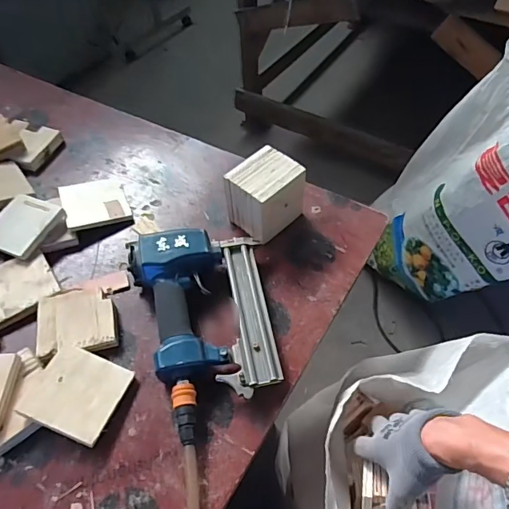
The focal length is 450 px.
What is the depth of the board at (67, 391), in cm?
50.7
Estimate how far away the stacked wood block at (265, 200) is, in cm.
66.1
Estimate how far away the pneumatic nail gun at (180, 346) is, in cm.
55.9
